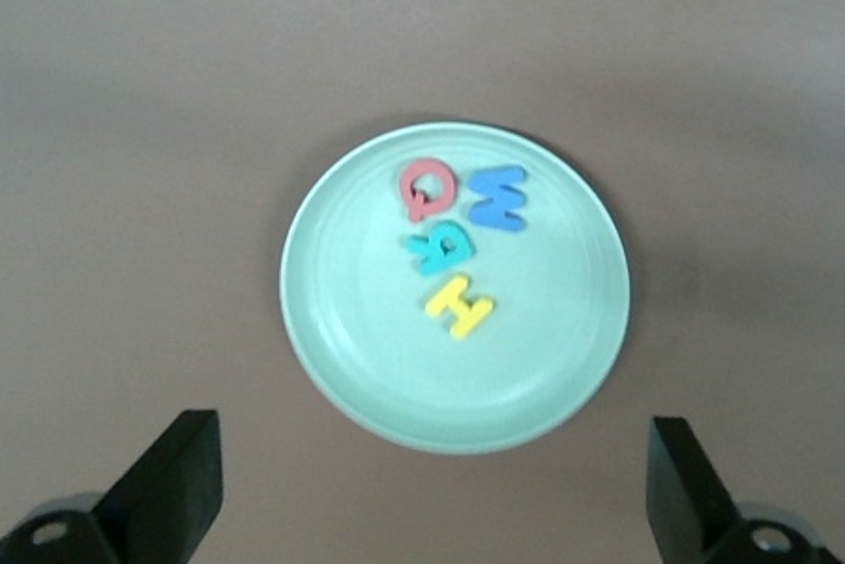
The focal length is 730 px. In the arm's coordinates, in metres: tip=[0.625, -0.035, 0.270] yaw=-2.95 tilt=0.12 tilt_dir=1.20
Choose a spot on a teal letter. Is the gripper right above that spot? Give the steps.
Teal letter: at (439, 250)
Spot straight below the gripper: (491, 202)
Error right in the image ≈ -0.031 m
Error up in the image ≈ -0.028 m
Image right, in the arm's axes = (cos(yaw), sin(yaw)) = (cos(-2.95), sin(-2.95)) = (-0.982, -0.190)
Image up, in the arm's axes = (-sin(yaw), cos(yaw)) = (0.190, -0.982)
Move = error right × image right + error up × image up = -0.031 × (-0.982, -0.190) + (-0.028) × (0.190, -0.982) = (0.025, 0.033) m
Target = tip + move = (0.625, -0.035) + (0.025, 0.033) = (0.650, -0.002) m
Length of the move = √(0.025² + 0.033²) = 0.041 m
Lined up (within 0.02 m)? 0.041 ≥ 0.02, so no
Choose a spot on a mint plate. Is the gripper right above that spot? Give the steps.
Mint plate: at (523, 386)
Spot straight below the gripper: (491, 202)
Error right in the image ≈ 0.017 m
Error up in the image ≈ -0.115 m
Image right, in the arm's axes = (cos(yaw), sin(yaw)) = (cos(-2.95), sin(-2.95)) = (-0.982, -0.190)
Image up, in the arm's axes = (-sin(yaw), cos(yaw)) = (0.190, -0.982)
Move = error right × image right + error up × image up = 0.017 × (-0.982, -0.190) + (-0.115) × (0.190, -0.982) = (-0.039, 0.110) m
Target = tip + move = (0.625, -0.035) + (-0.039, 0.110) = (0.586, 0.075) m
Length of the move = √((-0.039)² + 0.110²) = 0.117 m
Lined up (within 0.02 m)? 0.117 ≥ 0.02, so no
